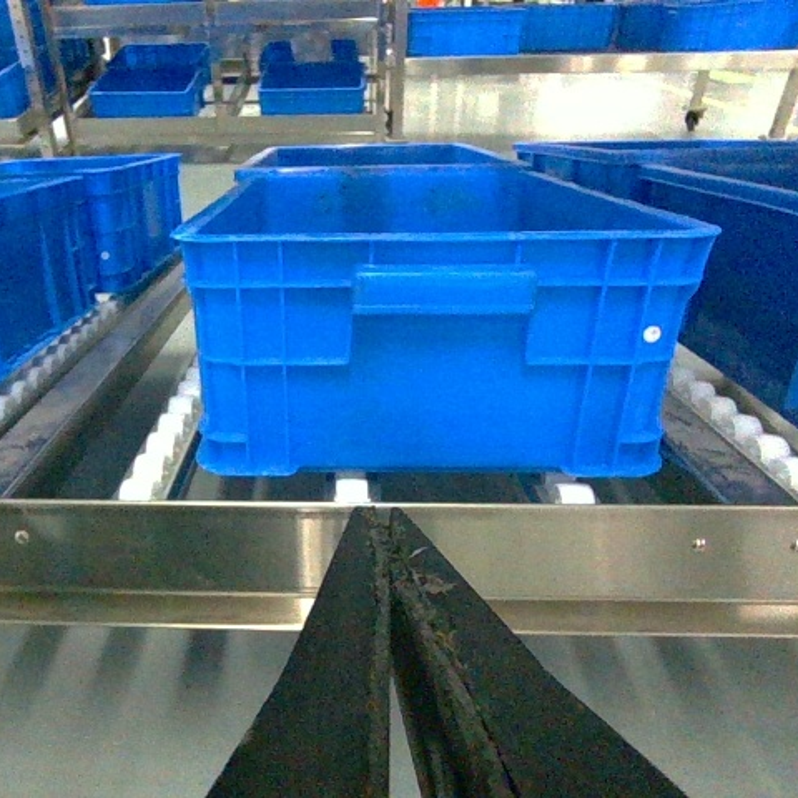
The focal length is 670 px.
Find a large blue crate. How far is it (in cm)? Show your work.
Position in the image: (446, 316)
Endpoints: (197, 320), (680, 320)
Size in pixels = 680 - 197 = 483 px
Actual size ≈ 29.5 cm
Distance from the camera = focal length · actual size / size in pixels = 670 · 29.5 / 483 = 40.9 cm
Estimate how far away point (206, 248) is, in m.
0.390
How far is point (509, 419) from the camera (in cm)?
43.2
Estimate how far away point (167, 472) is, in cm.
52.4
